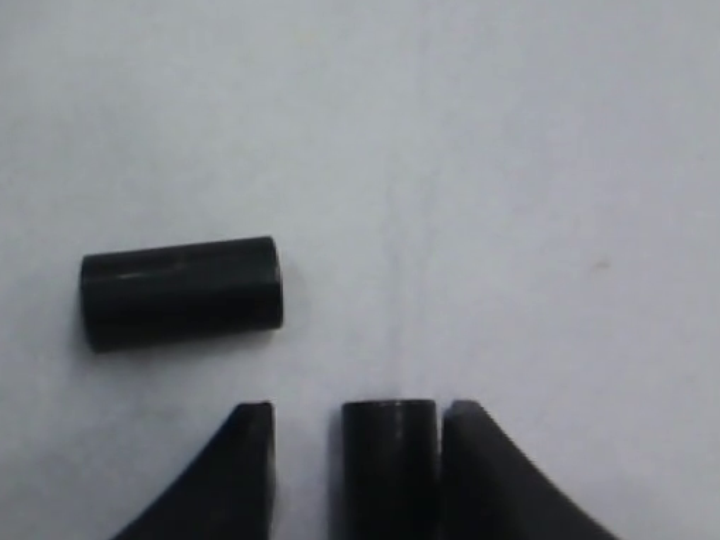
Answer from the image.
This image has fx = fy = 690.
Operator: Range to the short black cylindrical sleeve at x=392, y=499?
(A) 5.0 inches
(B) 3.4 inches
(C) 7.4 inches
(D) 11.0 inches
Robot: A
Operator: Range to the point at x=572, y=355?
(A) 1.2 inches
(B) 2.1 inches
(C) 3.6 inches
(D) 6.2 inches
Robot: D
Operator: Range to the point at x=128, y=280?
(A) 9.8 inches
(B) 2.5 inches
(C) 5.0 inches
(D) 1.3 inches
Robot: C
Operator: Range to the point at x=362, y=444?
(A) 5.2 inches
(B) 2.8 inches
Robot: A
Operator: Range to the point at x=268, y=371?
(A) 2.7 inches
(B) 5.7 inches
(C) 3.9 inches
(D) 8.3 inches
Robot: B
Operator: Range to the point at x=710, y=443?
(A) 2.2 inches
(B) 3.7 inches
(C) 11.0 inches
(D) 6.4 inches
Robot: D
